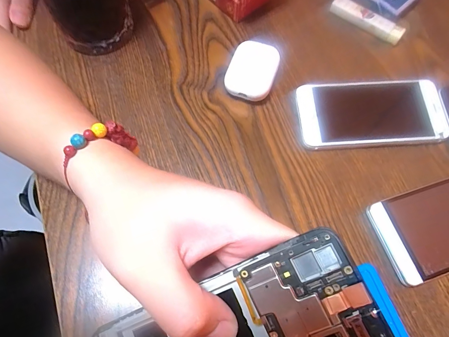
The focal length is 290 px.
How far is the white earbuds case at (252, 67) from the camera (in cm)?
28.0
